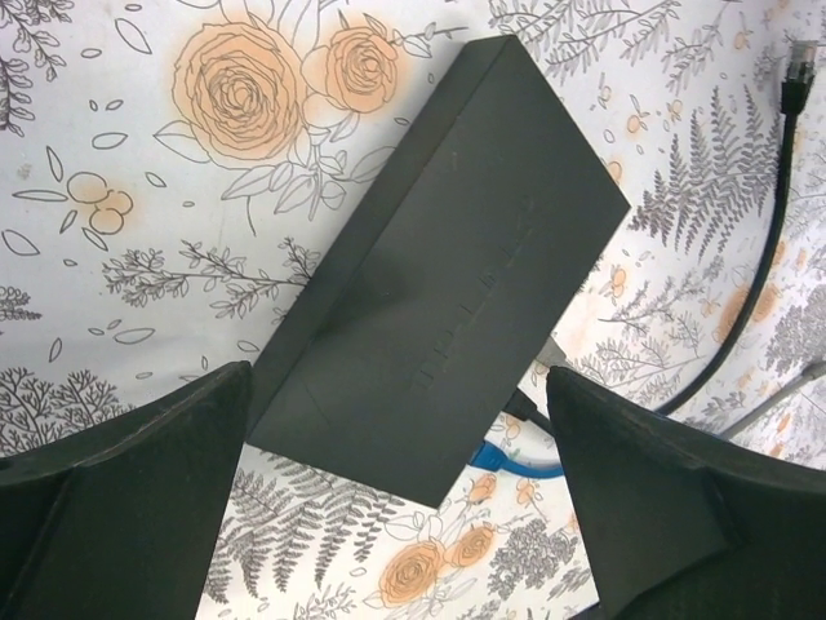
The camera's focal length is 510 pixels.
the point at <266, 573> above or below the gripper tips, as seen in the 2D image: Below.
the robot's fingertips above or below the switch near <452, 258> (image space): Below.
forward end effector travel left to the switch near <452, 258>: 2 inches.
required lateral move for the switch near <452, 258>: Right.
